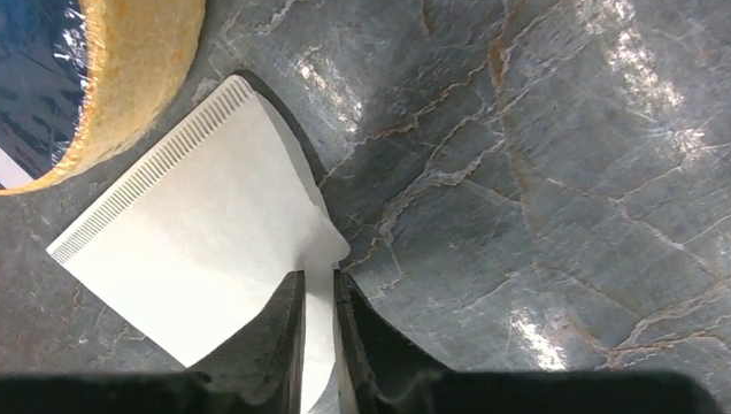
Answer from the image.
Prompt: Compared to the surface at (395,186), how much farther from the lens is the coffee filter at (197,236)? Report lengths in inches. Reply in plain English.
Response: Around 0.8 inches deeper.

Prompt: Range to the surface at (723,27)? Report lengths in inches. Reply in plain English.
Response: Close to 4.0 inches.

Prompt: From where this photo was taken, how far away is the surface at (91,135)? Report lengths in inches. Reply in plain English.
Response: That's 4.0 inches.

